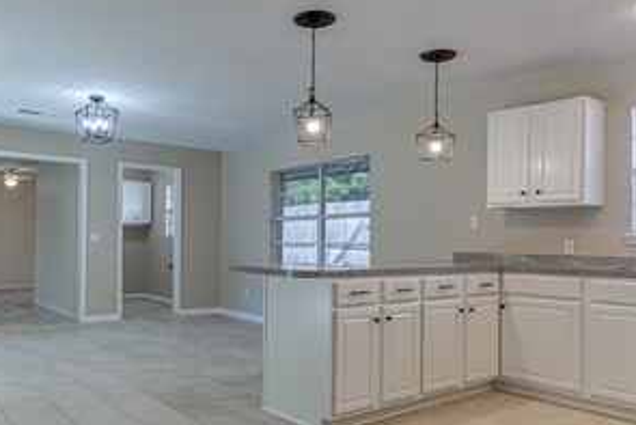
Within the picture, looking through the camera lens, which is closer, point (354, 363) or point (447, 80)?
point (354, 363)

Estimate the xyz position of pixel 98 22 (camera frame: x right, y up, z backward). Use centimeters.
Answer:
(-138, 117, -353)

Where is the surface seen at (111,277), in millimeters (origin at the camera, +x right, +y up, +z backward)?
(-2749, -859, -7407)

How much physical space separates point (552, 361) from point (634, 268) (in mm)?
783

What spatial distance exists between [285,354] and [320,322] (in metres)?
0.38

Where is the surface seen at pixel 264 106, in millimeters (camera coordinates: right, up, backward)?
(-569, 1051, -5856)

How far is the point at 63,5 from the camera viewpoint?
10.7ft

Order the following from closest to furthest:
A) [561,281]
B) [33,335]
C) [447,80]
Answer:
[561,281]
[447,80]
[33,335]

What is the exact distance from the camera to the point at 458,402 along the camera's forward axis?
3.97m

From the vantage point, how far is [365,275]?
338cm

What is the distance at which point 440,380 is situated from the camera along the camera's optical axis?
151 inches

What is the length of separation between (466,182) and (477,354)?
5.74ft

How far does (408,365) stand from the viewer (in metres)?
3.62

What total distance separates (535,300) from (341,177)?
3215mm

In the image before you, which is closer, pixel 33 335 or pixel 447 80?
pixel 447 80

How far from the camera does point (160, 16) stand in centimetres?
347

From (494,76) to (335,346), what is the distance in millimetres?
2785

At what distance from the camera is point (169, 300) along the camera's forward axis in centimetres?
933

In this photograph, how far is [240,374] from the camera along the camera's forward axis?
4.59 m

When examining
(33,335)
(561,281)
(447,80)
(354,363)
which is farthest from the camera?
(33,335)

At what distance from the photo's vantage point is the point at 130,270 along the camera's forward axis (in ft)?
33.3

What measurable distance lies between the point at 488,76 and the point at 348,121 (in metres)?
1.99

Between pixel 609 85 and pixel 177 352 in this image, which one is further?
pixel 177 352
